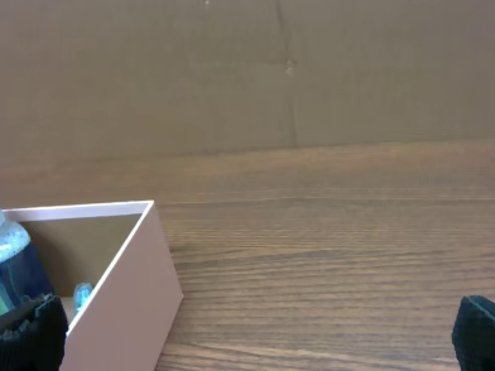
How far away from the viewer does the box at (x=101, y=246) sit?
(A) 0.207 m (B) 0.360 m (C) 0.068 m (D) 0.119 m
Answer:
(B) 0.360 m
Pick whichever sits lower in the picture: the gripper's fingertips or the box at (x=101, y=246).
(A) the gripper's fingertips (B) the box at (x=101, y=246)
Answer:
(A) the gripper's fingertips
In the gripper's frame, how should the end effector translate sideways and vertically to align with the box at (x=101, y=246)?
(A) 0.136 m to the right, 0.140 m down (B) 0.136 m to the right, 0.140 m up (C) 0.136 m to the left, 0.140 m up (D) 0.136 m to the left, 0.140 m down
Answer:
(D) 0.136 m to the left, 0.140 m down
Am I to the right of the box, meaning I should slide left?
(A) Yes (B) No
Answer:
(A) Yes
